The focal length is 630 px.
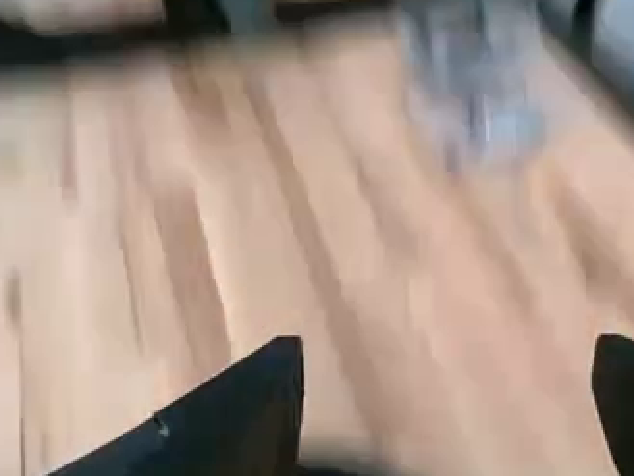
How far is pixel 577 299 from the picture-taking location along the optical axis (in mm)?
447

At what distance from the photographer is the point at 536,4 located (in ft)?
2.29

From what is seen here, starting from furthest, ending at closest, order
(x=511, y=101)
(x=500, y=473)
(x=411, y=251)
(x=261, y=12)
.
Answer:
1. (x=261, y=12)
2. (x=511, y=101)
3. (x=411, y=251)
4. (x=500, y=473)

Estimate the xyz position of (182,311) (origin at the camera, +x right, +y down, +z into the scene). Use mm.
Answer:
(-94, 53, 460)

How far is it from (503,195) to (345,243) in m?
0.14

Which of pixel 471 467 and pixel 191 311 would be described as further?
pixel 191 311

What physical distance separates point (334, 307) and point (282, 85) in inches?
10.82

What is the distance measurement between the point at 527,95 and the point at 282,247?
11.74 inches

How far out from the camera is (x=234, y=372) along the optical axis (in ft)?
0.28

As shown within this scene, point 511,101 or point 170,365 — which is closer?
point 170,365

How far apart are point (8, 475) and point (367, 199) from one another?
31.5 cm

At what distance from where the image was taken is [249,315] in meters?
0.46

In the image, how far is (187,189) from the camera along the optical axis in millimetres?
543

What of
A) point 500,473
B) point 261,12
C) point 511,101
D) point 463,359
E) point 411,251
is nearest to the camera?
point 500,473

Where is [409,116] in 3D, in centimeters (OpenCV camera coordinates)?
(9.0, -11.6, 59.8)

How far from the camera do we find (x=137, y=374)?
429mm

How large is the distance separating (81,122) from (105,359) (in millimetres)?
263

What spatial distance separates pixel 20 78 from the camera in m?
0.66

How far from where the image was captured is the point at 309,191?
53.5 cm

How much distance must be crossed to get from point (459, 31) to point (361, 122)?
0.16 m

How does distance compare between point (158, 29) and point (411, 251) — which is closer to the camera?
point (411, 251)

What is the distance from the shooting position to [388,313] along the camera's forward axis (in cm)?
45.0

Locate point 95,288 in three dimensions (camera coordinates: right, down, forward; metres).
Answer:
(-0.160, 0.037, 0.479)
